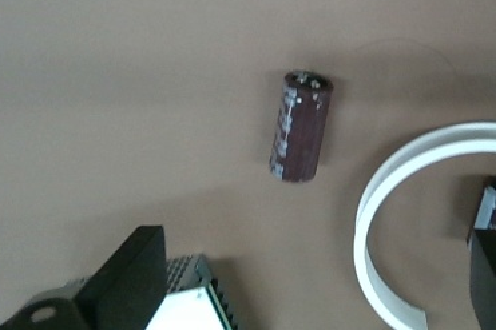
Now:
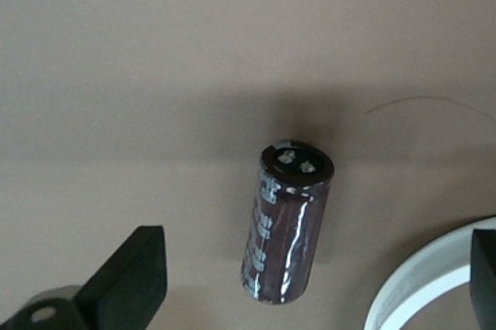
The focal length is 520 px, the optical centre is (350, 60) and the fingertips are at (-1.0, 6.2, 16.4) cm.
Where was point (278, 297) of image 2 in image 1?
[296, 177]
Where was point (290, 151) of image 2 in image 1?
[303, 75]
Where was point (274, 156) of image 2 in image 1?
[293, 78]
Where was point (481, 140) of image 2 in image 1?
[434, 69]
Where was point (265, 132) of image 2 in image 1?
[285, 66]
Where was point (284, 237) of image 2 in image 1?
[300, 132]
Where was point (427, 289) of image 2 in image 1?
[397, 172]
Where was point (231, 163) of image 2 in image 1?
[262, 90]
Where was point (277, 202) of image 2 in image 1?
[295, 106]
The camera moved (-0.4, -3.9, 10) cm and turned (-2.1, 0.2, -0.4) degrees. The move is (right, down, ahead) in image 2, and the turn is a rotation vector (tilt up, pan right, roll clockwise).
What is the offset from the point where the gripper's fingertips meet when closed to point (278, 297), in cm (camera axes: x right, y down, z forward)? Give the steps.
Match in image 1: (296, 177)
Lens distortion: small
Corrected for the turn = (296, 177) rotated by (2.1, -0.2, 0.4) degrees = (294, 157)
Shift in y = 157 - 297 = -140 px
Pixels from centre = 157 - 60 = 97 px
Depth = (focal length · move down - pixels from centre · move ahead) / shift = (520 · (-3.9) - 97 · 10) / (-140) = (-2028 - 970) / (-140) = -2998 / (-140) = 21.4 cm
Right of the camera = (x - centre x) · depth / focal length = (278 - 350) · 21.4 / 520 = -3.0 cm
Down from the camera = (y - centre y) · depth / focal length = (297 - 60) · 21.4 / 520 = 9.8 cm
Offset = (right, down, depth) - fingertips = (-3.0, 9.8, 21.4) - (-1.0, 6.2, 16.4) = (-2.0, 3.6, 5.0) cm
Between the fingers? no
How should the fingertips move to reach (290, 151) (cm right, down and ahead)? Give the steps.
Match in image 1: (303, 75)
Lens distortion: small
Corrected for the turn = (303, 75) rotated by (2.1, -0.2, 0.4) degrees = (301, 56)
Shift in y = 56 - 151 = -95 px
Pixels from centre = 56 - 60 = -4 px
Depth = (focal length · move down - pixels from centre · move ahead) / shift = (520 · (-3.9) - (-4) · 10) / (-95) = (-2028 - (-40)) / (-95) = -1988 / (-95) = 20.9 cm
Right of the camera = (x - centre x) · depth / focal length = (290 - 350) · 20.9 / 520 = -2.4 cm
Down from the camera = (y - centre y) · depth / focal length = (151 - 60) · 20.9 / 520 = 3.7 cm
Offset = (right, down, depth) - fingertips = (-2.4, 3.7, 20.9) - (-1.0, 6.2, 16.4) = (-1.4, -2.5, 4.5) cm
Between the fingers? no
